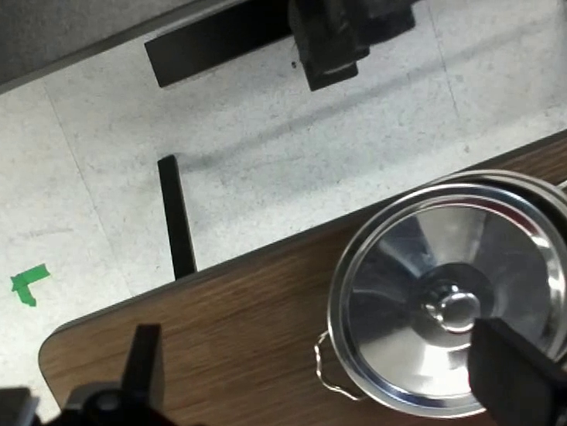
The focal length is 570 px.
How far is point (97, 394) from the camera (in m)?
0.114
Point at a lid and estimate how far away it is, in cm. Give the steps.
Location: (458, 258)
Opposite edges: (347, 370), (552, 224)
Span in pixels = √((552 - 347)² + (370 - 224)²) = 252 px
Physical span ≈ 9.5 cm
Distance from the camera = focal length · physical span / span in pixels = 570 · 9.5 / 252 = 21.5 cm
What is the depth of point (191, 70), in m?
0.884
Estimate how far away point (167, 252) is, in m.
0.965
